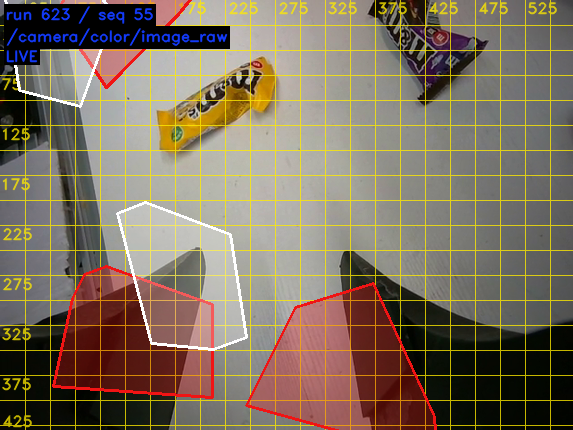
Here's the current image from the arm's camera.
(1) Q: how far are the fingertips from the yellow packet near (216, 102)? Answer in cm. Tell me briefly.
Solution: approx 22 cm
